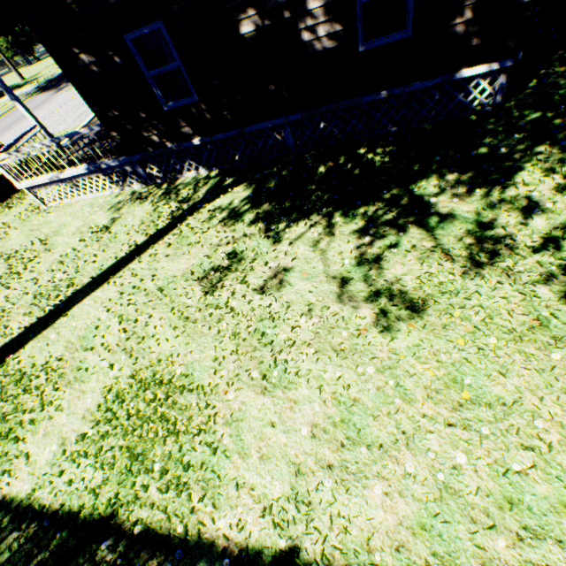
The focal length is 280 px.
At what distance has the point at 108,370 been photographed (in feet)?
17.5

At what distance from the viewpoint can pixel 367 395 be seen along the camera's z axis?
3.81m

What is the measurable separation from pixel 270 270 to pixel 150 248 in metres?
3.56

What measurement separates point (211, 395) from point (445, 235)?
4799 mm

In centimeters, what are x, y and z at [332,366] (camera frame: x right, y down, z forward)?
(73, 124, 418)

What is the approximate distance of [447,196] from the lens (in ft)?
18.2

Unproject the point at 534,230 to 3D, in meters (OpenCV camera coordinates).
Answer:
(4.07, -0.85, 4.58)

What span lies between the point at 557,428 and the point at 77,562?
19.5 ft

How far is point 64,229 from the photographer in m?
9.47

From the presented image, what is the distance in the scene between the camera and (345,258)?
533 centimetres

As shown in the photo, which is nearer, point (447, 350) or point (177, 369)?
point (447, 350)

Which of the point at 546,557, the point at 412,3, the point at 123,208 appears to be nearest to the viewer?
the point at 546,557

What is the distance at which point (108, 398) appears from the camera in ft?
16.1

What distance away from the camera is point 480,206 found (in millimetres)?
5172

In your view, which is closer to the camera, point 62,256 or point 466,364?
point 466,364

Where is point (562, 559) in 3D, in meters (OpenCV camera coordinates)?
(2.52, 2.49, 2.55)

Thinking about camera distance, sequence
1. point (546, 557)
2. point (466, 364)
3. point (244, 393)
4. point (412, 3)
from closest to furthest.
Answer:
point (546, 557) → point (466, 364) → point (244, 393) → point (412, 3)

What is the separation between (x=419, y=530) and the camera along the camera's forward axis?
2.92 meters

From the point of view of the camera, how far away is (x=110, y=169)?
9367 mm

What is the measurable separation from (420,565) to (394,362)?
2058mm

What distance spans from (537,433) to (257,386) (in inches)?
133

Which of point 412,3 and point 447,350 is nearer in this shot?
point 447,350

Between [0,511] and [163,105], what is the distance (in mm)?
8785
